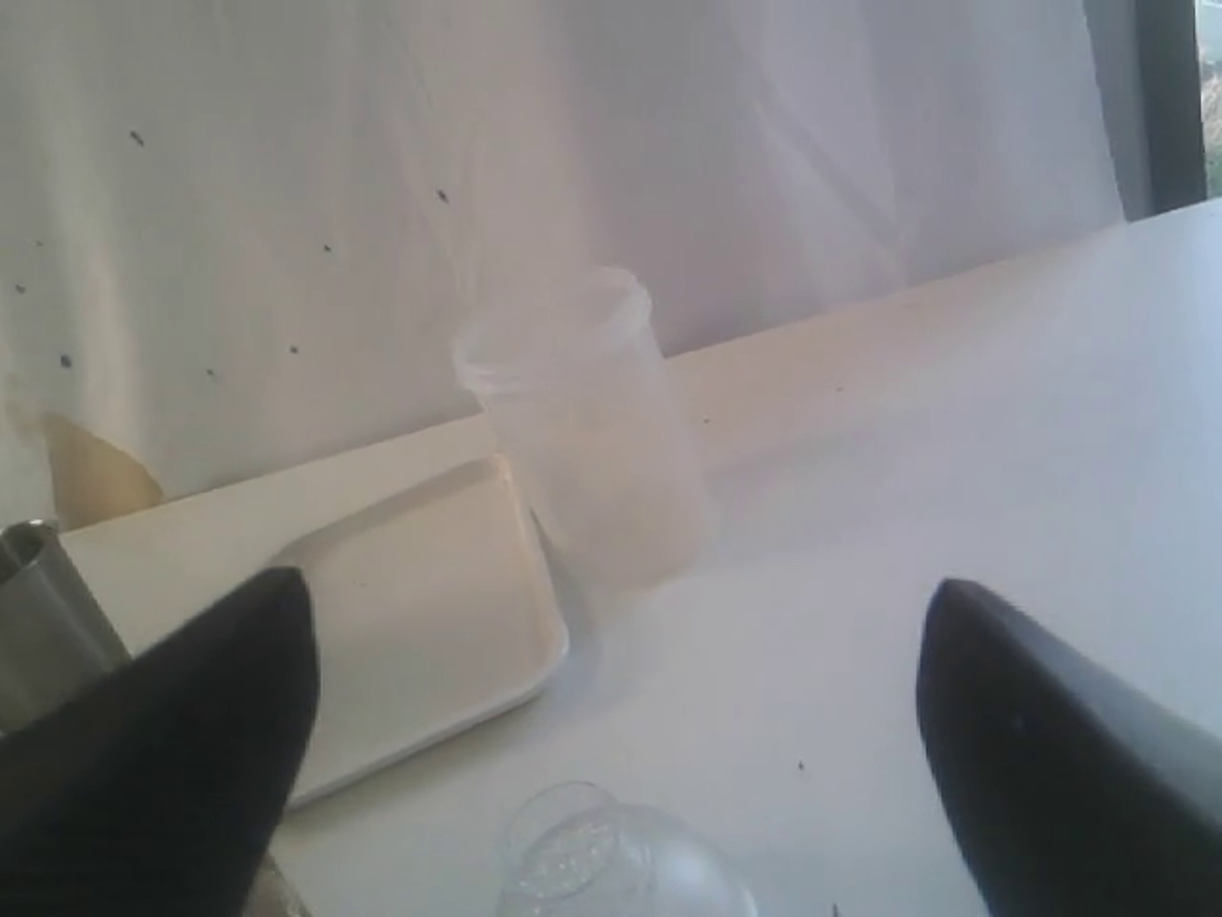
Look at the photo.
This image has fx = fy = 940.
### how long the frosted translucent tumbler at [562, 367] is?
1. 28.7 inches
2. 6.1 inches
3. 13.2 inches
2

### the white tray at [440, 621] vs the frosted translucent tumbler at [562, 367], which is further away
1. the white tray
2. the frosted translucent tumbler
1

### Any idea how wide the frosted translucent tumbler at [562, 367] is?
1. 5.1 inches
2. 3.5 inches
2

